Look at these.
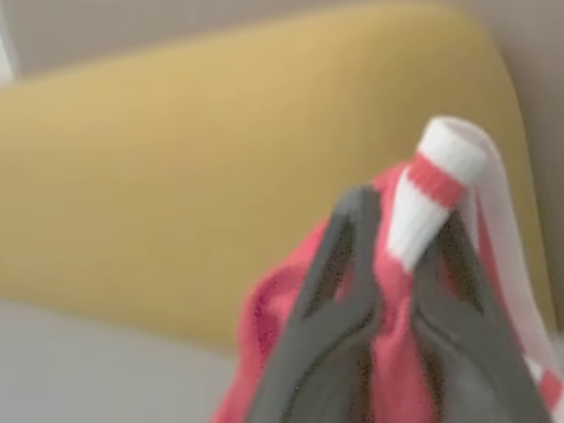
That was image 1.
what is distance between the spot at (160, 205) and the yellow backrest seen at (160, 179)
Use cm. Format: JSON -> {"estimate_cm": 3}
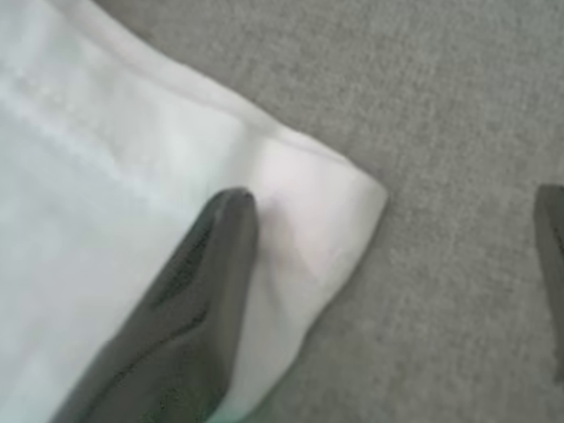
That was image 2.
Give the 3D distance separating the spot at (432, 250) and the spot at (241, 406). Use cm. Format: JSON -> {"estimate_cm": 3}
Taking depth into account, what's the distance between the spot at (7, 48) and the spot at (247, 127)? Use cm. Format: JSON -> {"estimate_cm": 4}
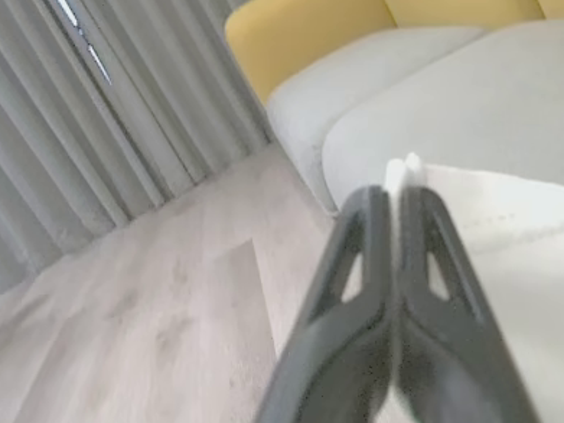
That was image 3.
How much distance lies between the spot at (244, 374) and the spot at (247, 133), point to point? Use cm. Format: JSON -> {"estimate_cm": 220}
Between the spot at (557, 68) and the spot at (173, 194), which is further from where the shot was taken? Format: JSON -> {"estimate": "spot at (173, 194)"}
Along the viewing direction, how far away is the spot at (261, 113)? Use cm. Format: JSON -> {"estimate_cm": 354}
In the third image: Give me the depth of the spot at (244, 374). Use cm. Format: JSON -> {"estimate_cm": 149}
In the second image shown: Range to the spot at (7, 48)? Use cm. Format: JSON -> {"estimate_cm": 12}
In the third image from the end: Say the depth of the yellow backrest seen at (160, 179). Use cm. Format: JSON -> {"estimate_cm": 86}
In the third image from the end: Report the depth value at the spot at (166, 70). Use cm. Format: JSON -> {"estimate_cm": 87}
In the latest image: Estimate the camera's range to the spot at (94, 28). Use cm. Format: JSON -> {"estimate_cm": 340}
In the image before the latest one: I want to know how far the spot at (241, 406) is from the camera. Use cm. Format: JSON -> {"estimate_cm": 10}
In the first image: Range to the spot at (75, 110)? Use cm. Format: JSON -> {"estimate_cm": 101}
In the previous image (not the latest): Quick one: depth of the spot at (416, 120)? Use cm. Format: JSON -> {"estimate_cm": 11}
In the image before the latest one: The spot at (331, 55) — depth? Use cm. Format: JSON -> {"estimate_cm": 12}
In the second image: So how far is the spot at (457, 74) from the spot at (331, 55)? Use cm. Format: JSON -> {"estimate_cm": 2}
